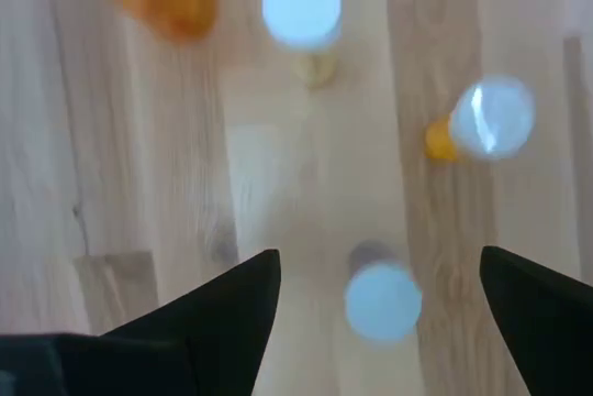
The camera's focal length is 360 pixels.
fingertips—the white cap near column 302, row 21 distance in cm? A rough figure will do.
Answer: 9
